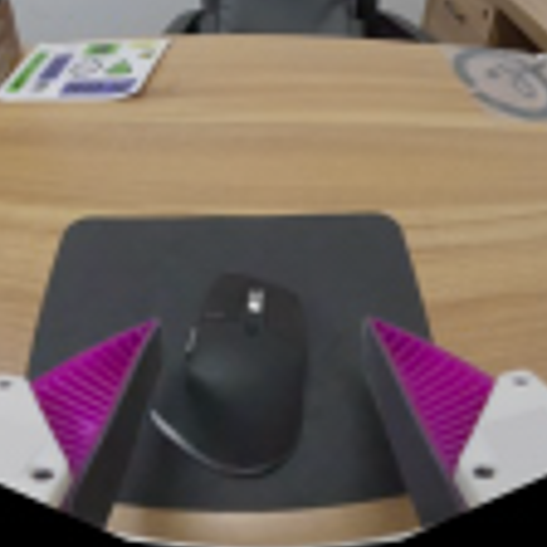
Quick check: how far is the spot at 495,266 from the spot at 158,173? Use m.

about 0.281 m

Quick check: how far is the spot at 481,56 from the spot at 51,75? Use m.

about 0.573 m

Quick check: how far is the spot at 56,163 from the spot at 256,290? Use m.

about 0.231 m

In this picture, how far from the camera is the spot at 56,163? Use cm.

about 34.1 cm

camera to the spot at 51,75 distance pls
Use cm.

about 42.3 cm

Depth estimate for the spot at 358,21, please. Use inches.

about 31.3 in

